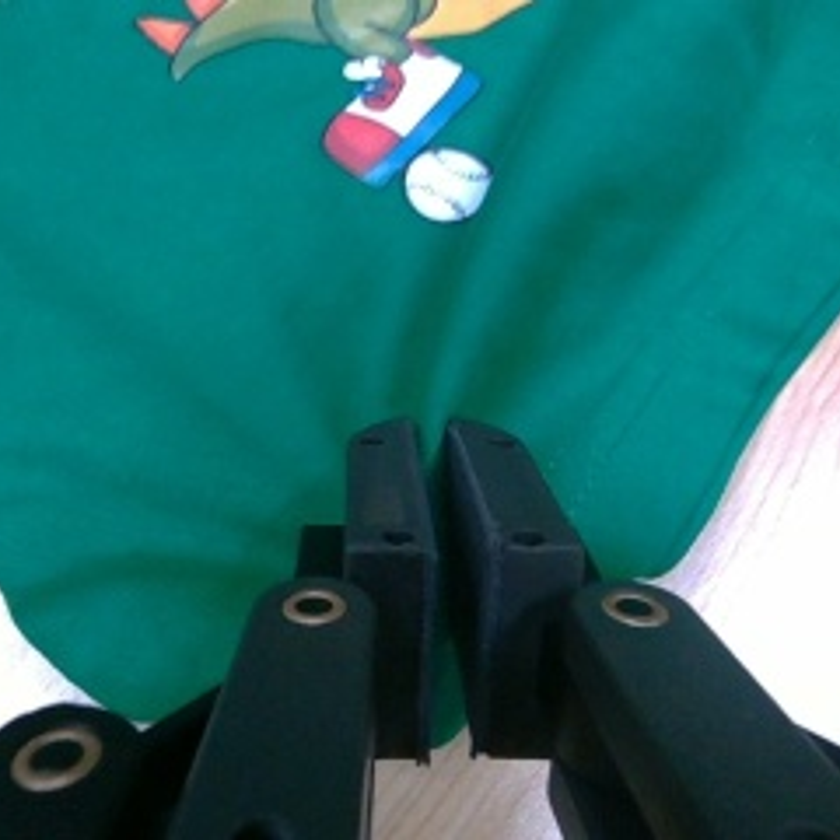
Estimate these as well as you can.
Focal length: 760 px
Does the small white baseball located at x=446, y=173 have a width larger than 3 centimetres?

No

